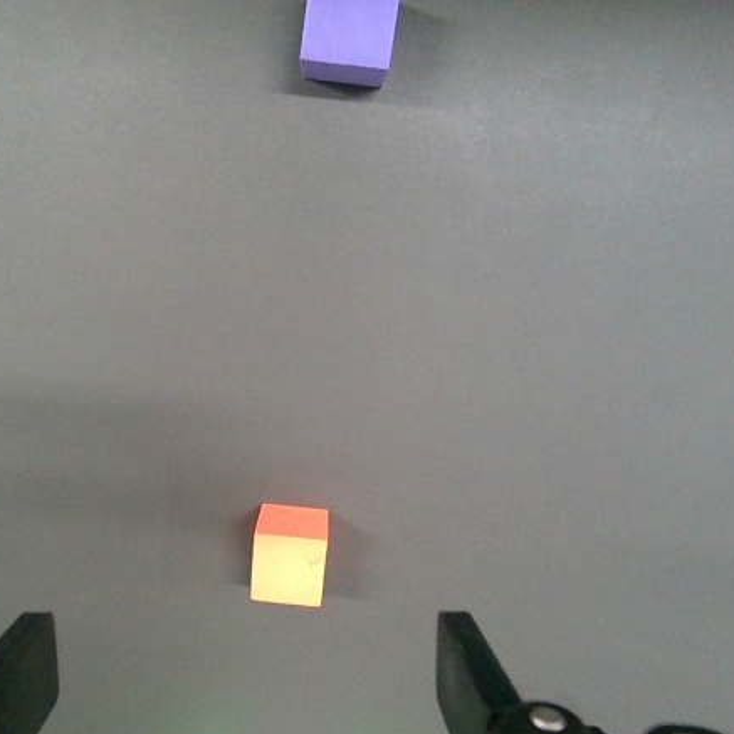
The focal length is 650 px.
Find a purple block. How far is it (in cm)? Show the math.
Pixel: (348, 34)
Opposite edges: (302, 33), (392, 44)
Span in the image = √((392 - 302)² + (44 - 33)²) = 91 px
Physical span ≈ 6.1 cm
Depth = focal length · physical span / span in the image = 650 · 6.1 / 91 = 43.6 cm
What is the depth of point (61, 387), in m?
0.574
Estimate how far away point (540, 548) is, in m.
0.574
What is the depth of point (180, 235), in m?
0.533
